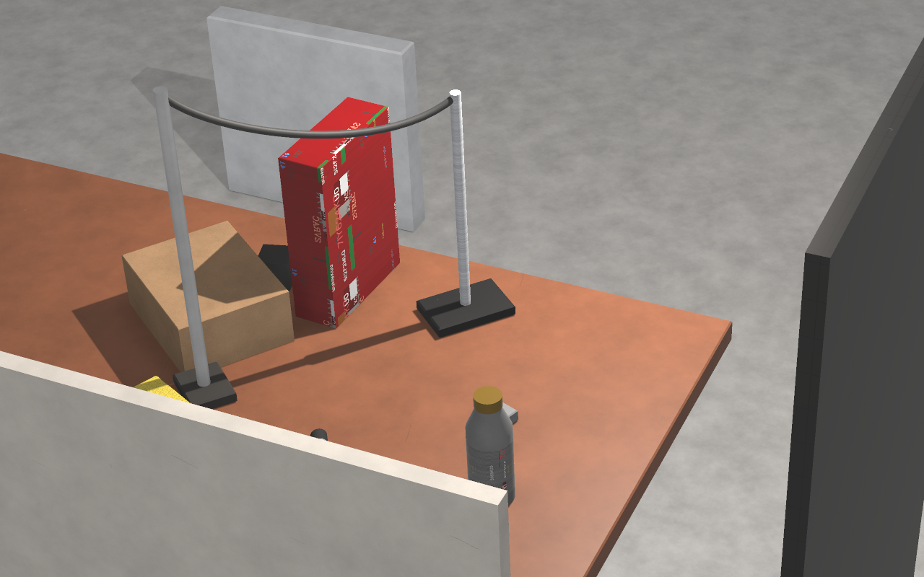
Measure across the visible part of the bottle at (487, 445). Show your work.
True size ≈ 4.8 cm
Endpoints: (466, 446), (513, 445)
Size in the image = √((513 - 466)² + (446 - 445)²) = 47 px
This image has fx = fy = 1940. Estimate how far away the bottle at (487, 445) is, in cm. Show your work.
Distance = focal length · true size / size in the image = 1940 · 4.8 / 47 = 198.1 cm
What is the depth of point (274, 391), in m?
2.22
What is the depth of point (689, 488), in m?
3.30
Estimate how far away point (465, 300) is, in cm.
231.0
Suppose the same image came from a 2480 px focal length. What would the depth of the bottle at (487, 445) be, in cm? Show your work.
Distance = focal length · true size / size in the image = 2480 · 4.8 / 47 = 253.3 cm
